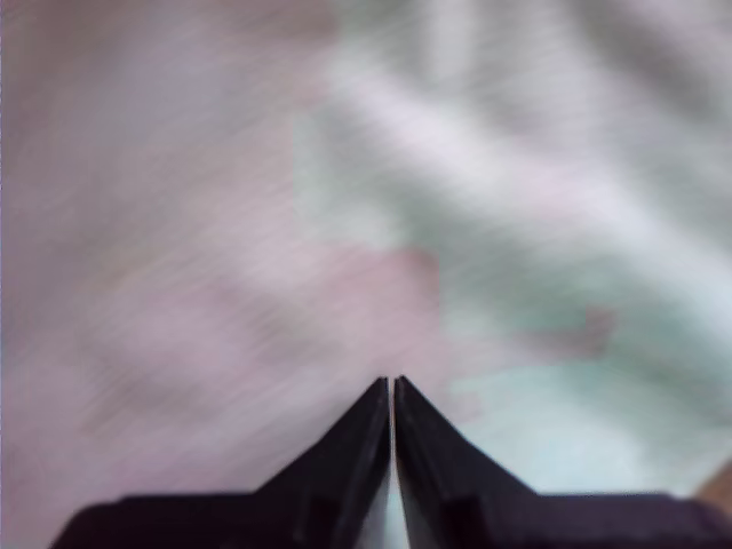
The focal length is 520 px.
Input: What's the depth to the point at (591, 252), in centimeters? A rough figure will do. Just the number.
Output: 15
Input: Which is the far one, the point at (658, 291) or the point at (70, 331)?
Output: point at (658, 291)
Input: Please give distance of the point at (591, 252) from the point at (110, 178). (in centimeters) A rough figure will do. Just the number.
Output: 13
Input: please estimate depth for the point at (408, 255)
(in centimeters) A rough figure will do. Just the number.
Output: 14
Input: Find the depth of the point at (136, 136). (in centimeters) A rough figure will do. Just the number.
Output: 12
